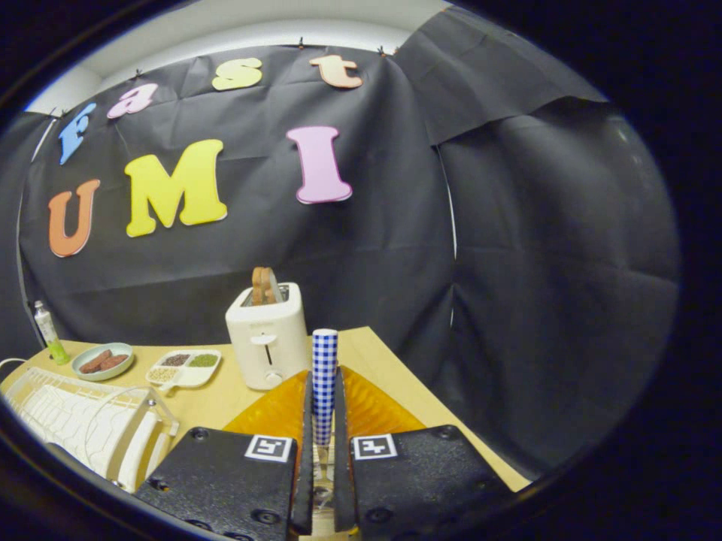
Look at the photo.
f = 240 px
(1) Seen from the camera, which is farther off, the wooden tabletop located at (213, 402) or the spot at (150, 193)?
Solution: the spot at (150, 193)
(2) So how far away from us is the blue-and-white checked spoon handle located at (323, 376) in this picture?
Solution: 11.3 centimeters
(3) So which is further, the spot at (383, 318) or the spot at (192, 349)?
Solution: the spot at (383, 318)
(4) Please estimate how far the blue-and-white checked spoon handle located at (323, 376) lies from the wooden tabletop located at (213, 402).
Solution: 33.3 centimeters
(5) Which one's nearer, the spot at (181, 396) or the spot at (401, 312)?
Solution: the spot at (181, 396)
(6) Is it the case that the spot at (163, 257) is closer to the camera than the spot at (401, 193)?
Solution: yes
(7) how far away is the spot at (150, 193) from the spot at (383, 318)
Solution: 88.9 centimeters
